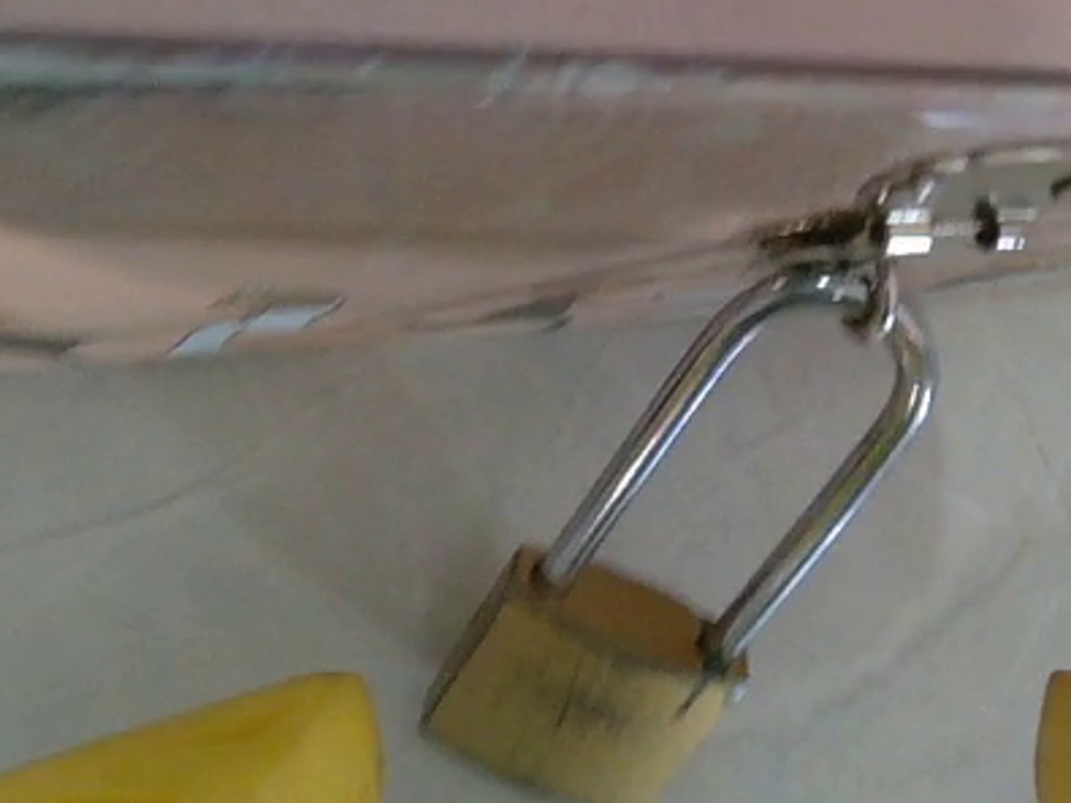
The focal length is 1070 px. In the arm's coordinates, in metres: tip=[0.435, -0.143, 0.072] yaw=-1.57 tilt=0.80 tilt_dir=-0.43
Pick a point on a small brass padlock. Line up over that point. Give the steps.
Small brass padlock: at (581, 676)
Where the gripper would land: (611, 707)
Offset right in the picture: about -0.003 m
Offset up in the picture: about 0.004 m
Picture right, in the arm's axes = (cos(yaw), sin(yaw)) = (cos(-1.57), sin(-1.57)) = (0.001, -1.000)
Picture up, in the arm's axes = (-sin(yaw), cos(yaw)) = (1.000, 0.001)
Move = offset right * picture right + offset up * picture up = -0.003 * (0.001, -1.000) + 0.004 * (1.000, 0.001) = (0.004, 0.003) m
Target = tip + move = (0.435, -0.143) + (0.004, 0.003) = (0.439, -0.140) m
Length of the move = sqrt(0.004^2 + 0.003^2) = 0.005 m
Lined up before the move (within 0.02 m)? 0.005 < 0.02, so yes
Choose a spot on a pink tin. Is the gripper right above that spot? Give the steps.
Pink tin: at (662, 136)
Where the gripper would land: (611, 707)
Offset right in the picture: about -0.017 m (measured in the arm's xy plane; from this camera angle, the point appears right of the landing spot)
Offset up in the picture: about 0.039 m
Picture right, in the arm's axes = (cos(yaw), sin(yaw)) = (cos(-1.57), sin(-1.57)) = (0.001, -1.000)
Picture up, in the arm's axes = (-sin(yaw), cos(yaw)) = (1.000, 0.001)
Move = offset right * picture right + offset up * picture up = -0.017 * (0.001, -1.000) + 0.039 * (1.000, 0.001) = (0.039, 0.017) m
Target = tip + move = (0.435, -0.143) + (0.039, 0.017) = (0.474, -0.126) m
Length of the move = sqrt(0.039^2 + 0.017^2) = 0.043 m
Lined up (within 0.02 m)? 0.043 >= 0.02, so no
